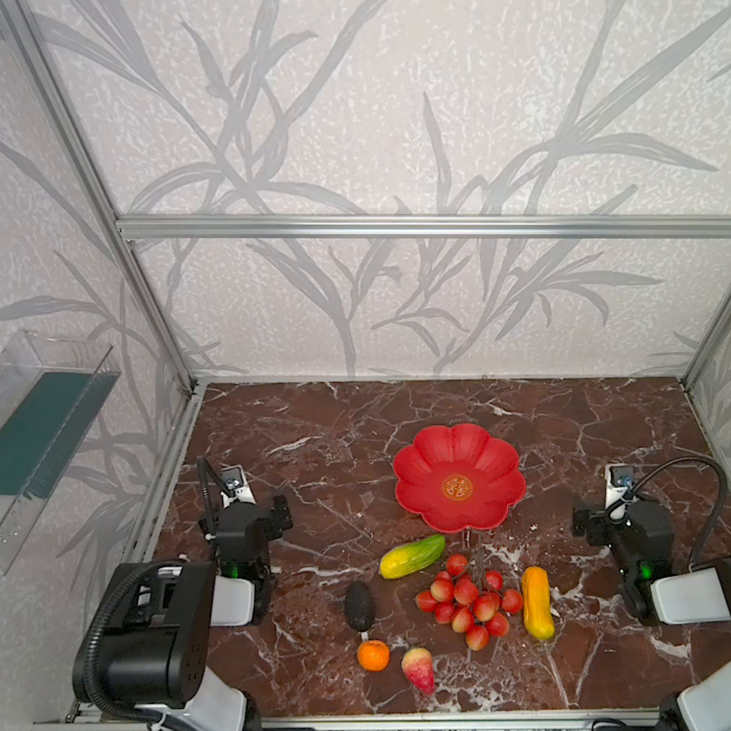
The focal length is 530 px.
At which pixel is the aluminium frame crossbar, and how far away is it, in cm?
(714, 226), 96.1 cm
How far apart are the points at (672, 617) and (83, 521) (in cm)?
93.5
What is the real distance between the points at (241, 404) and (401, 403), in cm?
36.0
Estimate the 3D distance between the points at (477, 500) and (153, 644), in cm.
67.0
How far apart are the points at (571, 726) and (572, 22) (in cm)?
102.9
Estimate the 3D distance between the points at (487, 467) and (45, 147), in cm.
91.6
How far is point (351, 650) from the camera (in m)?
0.85
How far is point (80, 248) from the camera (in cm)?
89.8
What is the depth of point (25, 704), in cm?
77.2
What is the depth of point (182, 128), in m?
0.85
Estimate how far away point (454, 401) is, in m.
1.20
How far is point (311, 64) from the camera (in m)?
0.79
